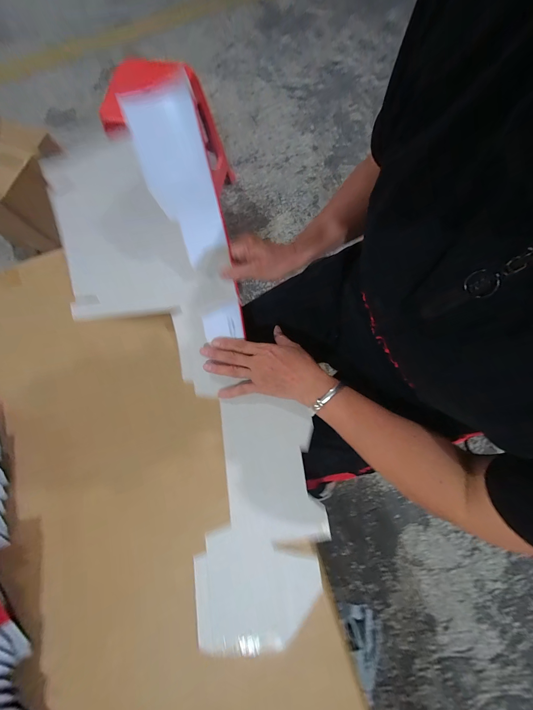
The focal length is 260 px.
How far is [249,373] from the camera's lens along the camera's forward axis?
370mm

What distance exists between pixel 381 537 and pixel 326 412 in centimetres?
91.4

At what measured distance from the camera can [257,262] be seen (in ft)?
1.167

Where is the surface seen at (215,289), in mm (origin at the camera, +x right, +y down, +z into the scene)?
(-75, -97, 379)

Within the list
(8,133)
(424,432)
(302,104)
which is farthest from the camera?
(302,104)

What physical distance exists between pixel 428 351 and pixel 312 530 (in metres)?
0.282

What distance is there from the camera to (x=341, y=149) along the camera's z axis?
129.2 cm

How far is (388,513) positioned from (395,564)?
162 mm

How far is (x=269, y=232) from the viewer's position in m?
1.237

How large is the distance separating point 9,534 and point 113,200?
502mm

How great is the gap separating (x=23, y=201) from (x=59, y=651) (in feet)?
4.548

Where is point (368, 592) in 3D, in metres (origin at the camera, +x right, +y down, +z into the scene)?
(0.355, 0.832, 0.895)

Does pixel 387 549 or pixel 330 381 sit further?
pixel 387 549

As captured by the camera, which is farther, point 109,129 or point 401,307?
point 109,129

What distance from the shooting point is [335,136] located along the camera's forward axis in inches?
51.54

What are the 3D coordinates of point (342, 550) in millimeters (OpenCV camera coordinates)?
(276, 712, 933)

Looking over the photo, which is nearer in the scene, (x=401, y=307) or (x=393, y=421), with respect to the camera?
(x=393, y=421)

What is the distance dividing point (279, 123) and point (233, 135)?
0.255 metres

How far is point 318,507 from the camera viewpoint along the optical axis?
350 millimetres

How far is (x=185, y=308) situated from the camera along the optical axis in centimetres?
39.3

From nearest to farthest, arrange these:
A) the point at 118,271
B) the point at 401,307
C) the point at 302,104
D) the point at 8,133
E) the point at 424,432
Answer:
1. the point at 424,432
2. the point at 401,307
3. the point at 118,271
4. the point at 8,133
5. the point at 302,104

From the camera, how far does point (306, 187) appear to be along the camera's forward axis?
1.268m

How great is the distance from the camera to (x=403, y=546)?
36.06 inches
